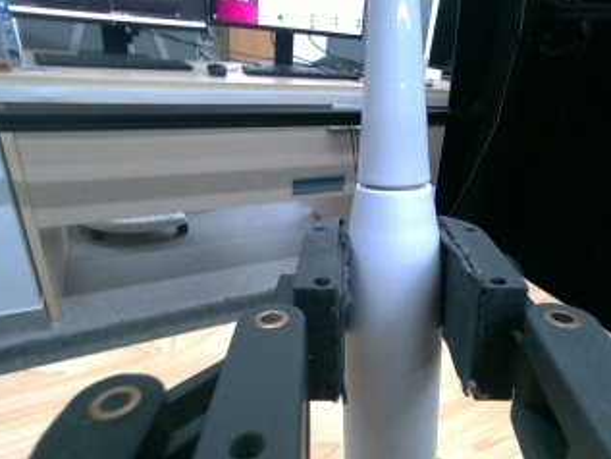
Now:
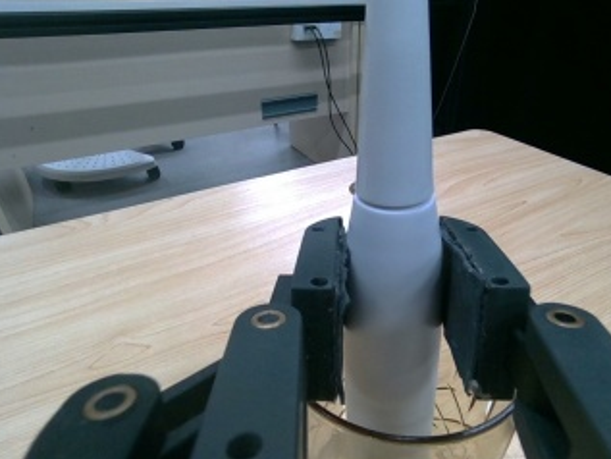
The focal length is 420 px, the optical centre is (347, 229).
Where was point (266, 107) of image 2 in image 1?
[297, 184]
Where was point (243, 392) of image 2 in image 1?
on the gripper
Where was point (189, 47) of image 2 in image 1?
[235, 129]
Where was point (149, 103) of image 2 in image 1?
[192, 175]
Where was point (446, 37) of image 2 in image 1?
[469, 141]
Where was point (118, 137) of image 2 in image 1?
[159, 203]
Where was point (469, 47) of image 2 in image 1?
[490, 151]
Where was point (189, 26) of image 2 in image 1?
[242, 124]
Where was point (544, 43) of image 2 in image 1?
[560, 155]
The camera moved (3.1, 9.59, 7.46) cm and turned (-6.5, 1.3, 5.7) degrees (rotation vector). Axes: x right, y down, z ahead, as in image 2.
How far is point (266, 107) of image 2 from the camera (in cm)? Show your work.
In image 1: (297, 184)
Lens distortion: small
Without the rotation = (297, 184) rotated by (6.5, -1.3, -5.7) degrees = (280, 141)
Parallax in y = 141 - 107 = 34 px
Pixels from centre = 141 - 229 = -88 px
Depth = (focal length * move down - pixels from centre * move ahead) / parallax = (420 * 9.59 - (-88) * 7.46) / 34 = (4027.8 - (-656.48)) / 34 = 4684.28 / 34 = 137.8 cm
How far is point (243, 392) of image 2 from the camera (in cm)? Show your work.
In image 1: it moves with the camera, so can't triangulate
Estimated depth ≈ 5.4 cm
